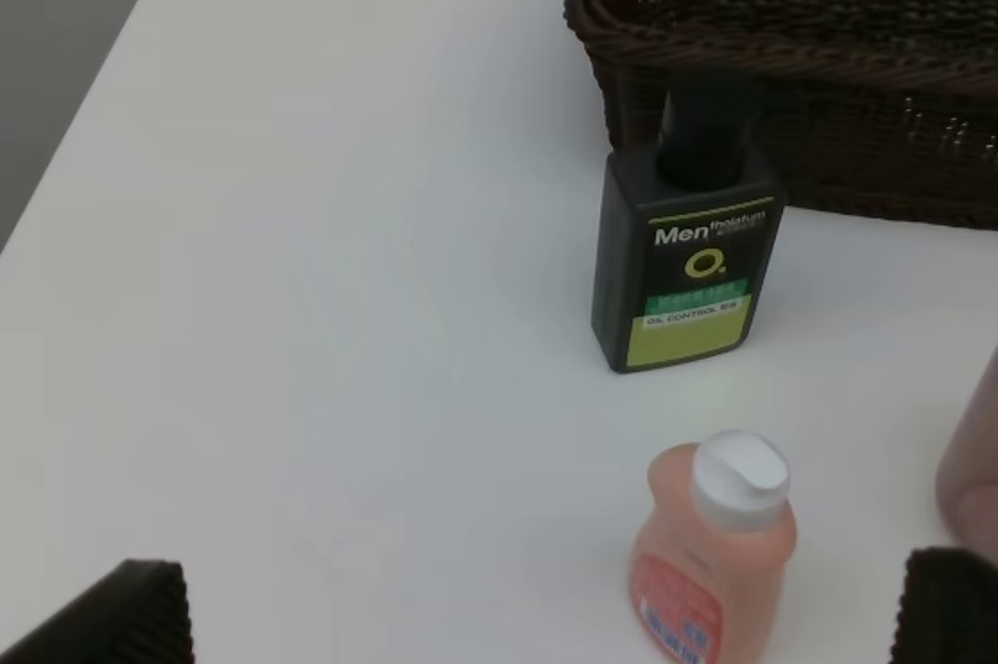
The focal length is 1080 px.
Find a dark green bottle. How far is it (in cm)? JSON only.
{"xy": [687, 256], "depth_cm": 47.4}
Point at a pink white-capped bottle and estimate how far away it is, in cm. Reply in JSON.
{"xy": [714, 570], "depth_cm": 38.2}
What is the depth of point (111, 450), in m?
0.501
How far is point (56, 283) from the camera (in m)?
0.566
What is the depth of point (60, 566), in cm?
46.3
